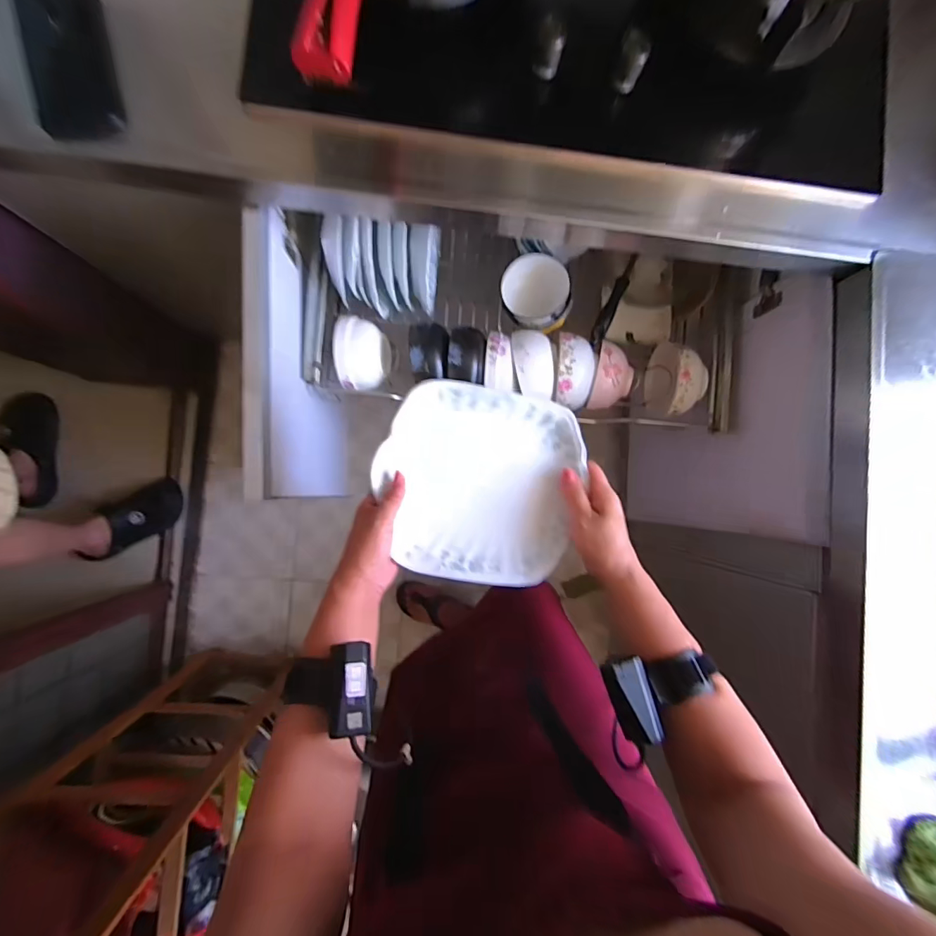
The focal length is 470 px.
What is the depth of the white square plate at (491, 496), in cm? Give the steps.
Edges: (370, 472), (587, 472)
Real span ≈ 22.9 cm
Span in the image = 587 − 370 = 217 px
Distance from the camera = focal length × real span / span in the image = 470 × 22.9 / 217 = 49.6 cm
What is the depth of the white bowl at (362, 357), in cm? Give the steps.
Edges: (356, 315), (356, 391)
Real span ≈ 12.6 cm
Span in the image = 391 − 315 = 76 px
Distance from the camera = focal length × real span / span in the image = 470 × 12.6 / 76 = 77.9 cm
